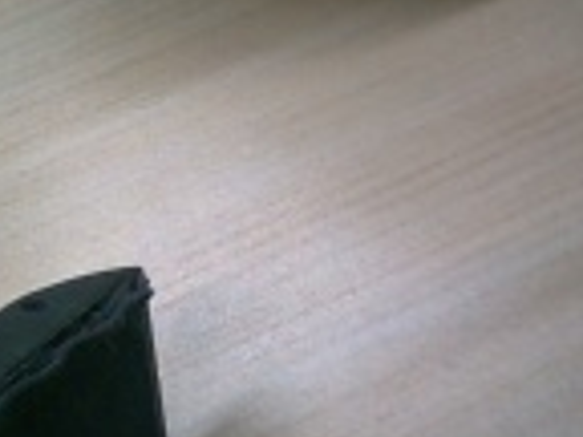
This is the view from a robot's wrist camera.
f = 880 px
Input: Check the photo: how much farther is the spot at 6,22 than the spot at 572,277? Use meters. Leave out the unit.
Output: 0.041
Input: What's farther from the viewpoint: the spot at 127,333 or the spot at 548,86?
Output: spot at 548,86
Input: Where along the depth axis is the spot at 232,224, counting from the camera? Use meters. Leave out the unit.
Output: 0.119
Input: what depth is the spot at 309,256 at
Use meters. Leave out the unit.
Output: 0.114
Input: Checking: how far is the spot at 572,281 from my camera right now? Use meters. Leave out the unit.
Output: 0.104
